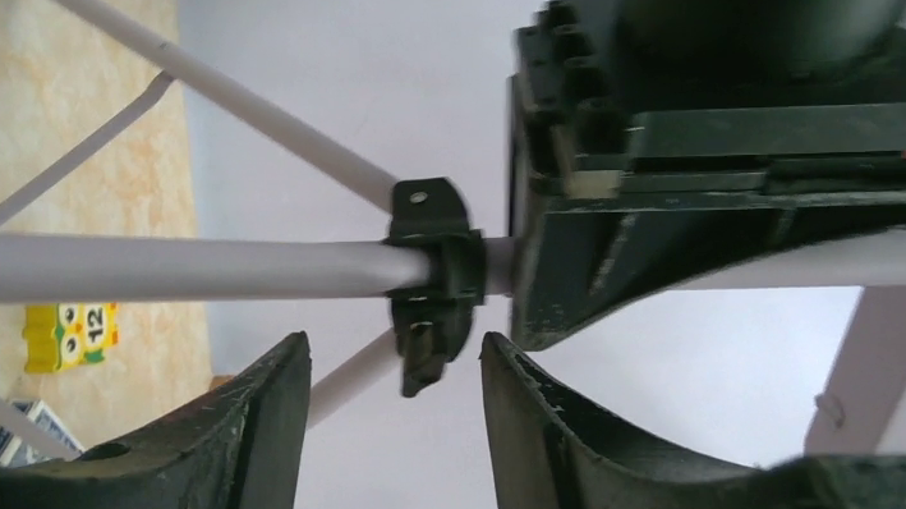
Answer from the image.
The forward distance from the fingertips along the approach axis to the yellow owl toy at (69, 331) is 109 millimeters.
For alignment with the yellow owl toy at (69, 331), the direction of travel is left.
